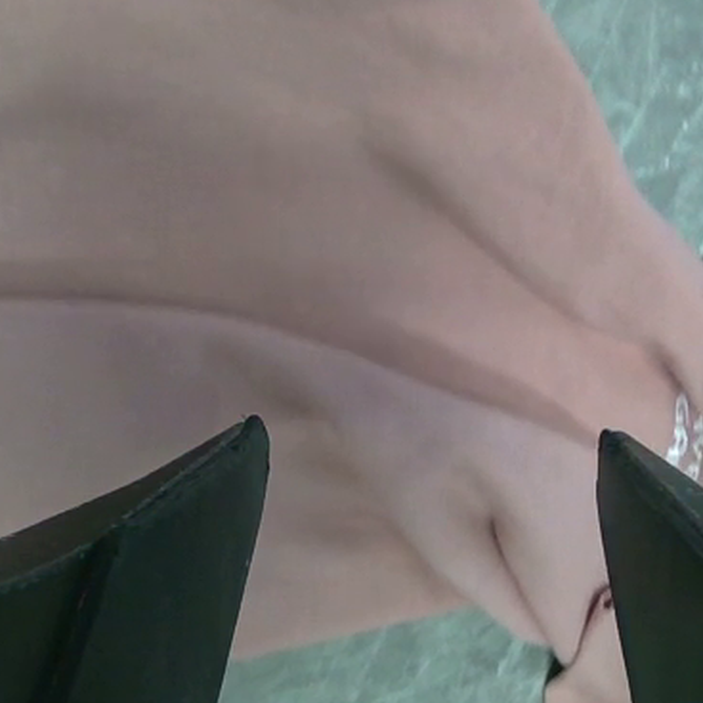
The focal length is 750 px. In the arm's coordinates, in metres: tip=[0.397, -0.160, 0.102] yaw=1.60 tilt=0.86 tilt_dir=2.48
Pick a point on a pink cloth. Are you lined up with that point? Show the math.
Pink cloth: pixel (214, 157)
Where the gripper would land if lowered vertically: (260, 350)
Gap right in the image ~ -0.010 m
Gap up in the image ~ 0.054 m
Image right, in the arm's axes = (cos(yaw), sin(yaw)) = (cos(1.60), sin(1.60)) = (-0.029, 1.000)
Image up, in the arm's axes = (-sin(yaw), cos(yaw)) = (-1.000, -0.029)
Move = gap right * image right + gap up * image up = -0.010 * (-0.029, 1.000) + 0.054 * (-1.000, -0.029) = (-0.054, -0.012) m
Goal = tip + move = (0.397, -0.160) + (-0.054, -0.012) = (0.343, -0.172) m
Length of the move = sqrt((-0.054)**2 + (-0.012)**2) = 0.055 m
Lined up (within 0.02 m)? 0.055 >= 0.02, so no
